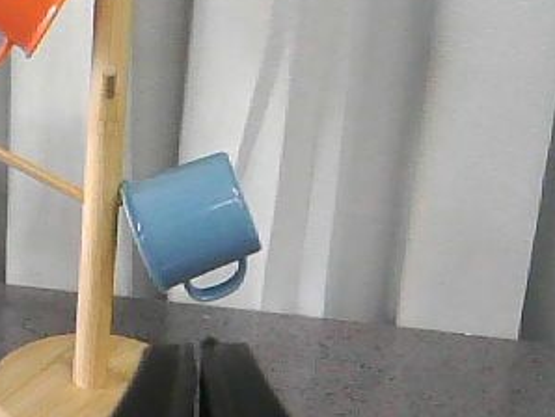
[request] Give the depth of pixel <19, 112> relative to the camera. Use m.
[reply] 0.686 metres.
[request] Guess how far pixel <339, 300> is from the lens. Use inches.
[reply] 29.5 inches.
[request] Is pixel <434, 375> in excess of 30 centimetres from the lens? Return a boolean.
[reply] True
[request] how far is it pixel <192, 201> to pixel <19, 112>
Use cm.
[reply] 22.6 centimetres.
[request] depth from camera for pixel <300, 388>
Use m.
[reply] 0.636 metres.
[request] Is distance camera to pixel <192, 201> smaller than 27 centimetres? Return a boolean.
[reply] False
